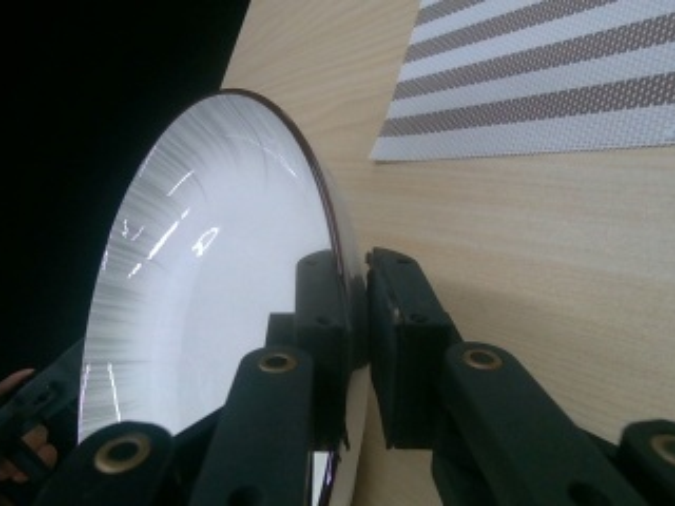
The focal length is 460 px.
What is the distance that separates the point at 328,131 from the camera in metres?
0.292

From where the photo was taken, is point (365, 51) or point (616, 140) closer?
point (616, 140)

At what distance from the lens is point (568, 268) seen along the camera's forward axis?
0.162m

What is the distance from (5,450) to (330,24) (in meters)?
0.341

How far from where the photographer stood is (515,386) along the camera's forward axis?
0.206 feet

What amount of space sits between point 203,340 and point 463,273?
11.4 centimetres

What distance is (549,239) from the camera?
16.9cm

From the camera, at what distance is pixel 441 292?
197mm

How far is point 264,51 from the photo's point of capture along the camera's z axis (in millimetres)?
398

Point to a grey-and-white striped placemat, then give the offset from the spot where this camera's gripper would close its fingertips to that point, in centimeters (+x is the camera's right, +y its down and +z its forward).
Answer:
(591, 72), offset (9.1, -7.3, 6.1)

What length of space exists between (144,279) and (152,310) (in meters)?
0.016

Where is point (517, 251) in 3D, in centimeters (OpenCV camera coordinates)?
(6.8, 0.0, 17.7)

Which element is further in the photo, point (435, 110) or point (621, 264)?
point (435, 110)

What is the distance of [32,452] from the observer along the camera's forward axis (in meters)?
0.264

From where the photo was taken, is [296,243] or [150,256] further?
[150,256]

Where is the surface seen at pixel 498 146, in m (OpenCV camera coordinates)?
(0.067, -0.044, 0.194)

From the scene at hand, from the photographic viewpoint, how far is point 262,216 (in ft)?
0.604
